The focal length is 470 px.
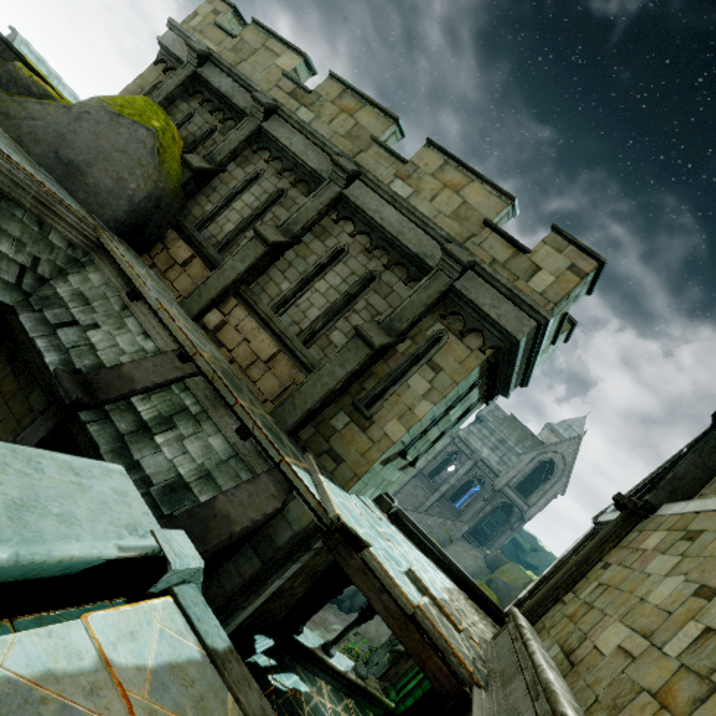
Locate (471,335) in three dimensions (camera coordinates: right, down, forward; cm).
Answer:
(223, -43, 921)

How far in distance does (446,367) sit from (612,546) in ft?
15.0

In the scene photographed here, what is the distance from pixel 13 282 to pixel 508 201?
9.36 m

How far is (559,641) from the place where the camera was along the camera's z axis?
21.7ft

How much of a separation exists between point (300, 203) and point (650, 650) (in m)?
10.4

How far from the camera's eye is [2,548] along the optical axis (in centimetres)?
224

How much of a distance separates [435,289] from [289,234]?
11.9 ft

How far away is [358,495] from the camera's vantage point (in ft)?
30.6

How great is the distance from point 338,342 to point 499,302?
3.30m

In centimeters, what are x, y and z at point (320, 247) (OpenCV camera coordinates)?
(-83, -248, 1074)

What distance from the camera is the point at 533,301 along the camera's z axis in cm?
874

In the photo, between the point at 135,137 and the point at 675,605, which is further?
the point at 135,137

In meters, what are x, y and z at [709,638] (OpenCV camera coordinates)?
(2.96, 2.36, 3.80)

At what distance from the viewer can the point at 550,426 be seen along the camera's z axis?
70.0 meters

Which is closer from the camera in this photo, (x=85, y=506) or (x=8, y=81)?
(x=85, y=506)

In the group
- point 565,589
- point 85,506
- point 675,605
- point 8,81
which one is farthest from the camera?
point 8,81

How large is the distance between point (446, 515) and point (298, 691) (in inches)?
1495

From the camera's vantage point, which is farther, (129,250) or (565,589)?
(129,250)

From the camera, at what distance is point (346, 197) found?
1076 cm

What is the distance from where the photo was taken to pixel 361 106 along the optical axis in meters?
11.7

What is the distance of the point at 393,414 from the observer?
29.6 feet

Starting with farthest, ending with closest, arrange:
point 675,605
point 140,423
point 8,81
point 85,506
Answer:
point 8,81
point 140,423
point 675,605
point 85,506

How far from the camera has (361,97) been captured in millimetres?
11738
